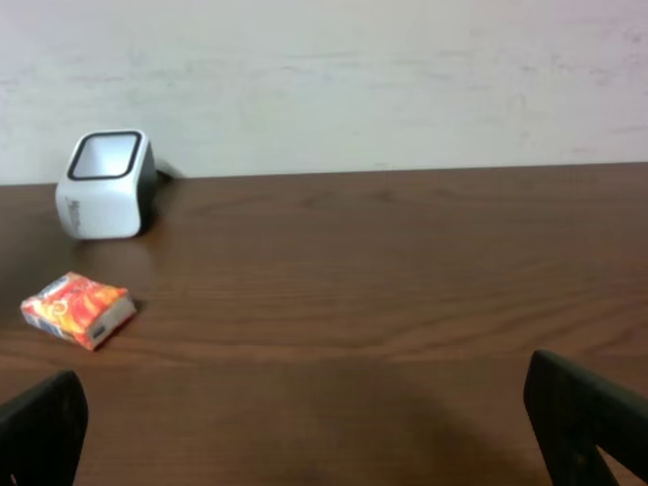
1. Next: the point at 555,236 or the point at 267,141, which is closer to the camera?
the point at 555,236
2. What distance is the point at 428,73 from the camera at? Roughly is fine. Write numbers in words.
fifty-five centimetres
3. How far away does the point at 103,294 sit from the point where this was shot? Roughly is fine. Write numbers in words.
thirty-three centimetres
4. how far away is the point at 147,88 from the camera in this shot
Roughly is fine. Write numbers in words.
fifty-four centimetres
